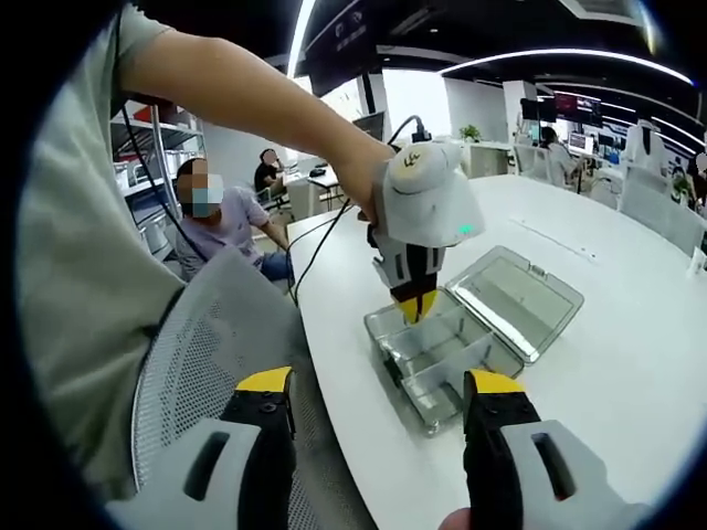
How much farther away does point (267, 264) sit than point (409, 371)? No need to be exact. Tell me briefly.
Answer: 91 cm, approximately.
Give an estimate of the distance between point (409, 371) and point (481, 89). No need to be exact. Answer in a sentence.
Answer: It comes to 597 cm.
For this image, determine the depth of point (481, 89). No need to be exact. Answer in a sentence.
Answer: The depth is 370 cm.
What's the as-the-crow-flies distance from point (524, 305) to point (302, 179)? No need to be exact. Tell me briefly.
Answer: Just about 242 cm.
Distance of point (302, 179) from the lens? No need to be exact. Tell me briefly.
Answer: 226 cm from the camera.
